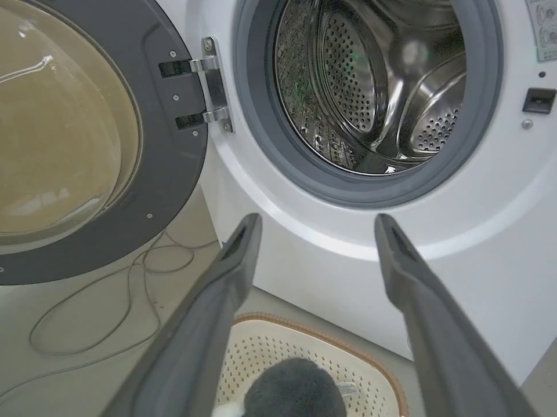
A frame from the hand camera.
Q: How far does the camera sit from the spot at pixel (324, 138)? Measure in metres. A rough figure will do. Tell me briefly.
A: Depth: 0.72 metres.
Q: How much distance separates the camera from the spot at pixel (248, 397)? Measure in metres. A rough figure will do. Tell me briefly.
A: About 0.41 metres.
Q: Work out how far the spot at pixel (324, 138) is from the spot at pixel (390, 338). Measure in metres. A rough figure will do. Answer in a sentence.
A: My estimate is 0.48 metres.
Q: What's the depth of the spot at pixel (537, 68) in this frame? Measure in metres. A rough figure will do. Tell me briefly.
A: About 0.21 metres from the camera.
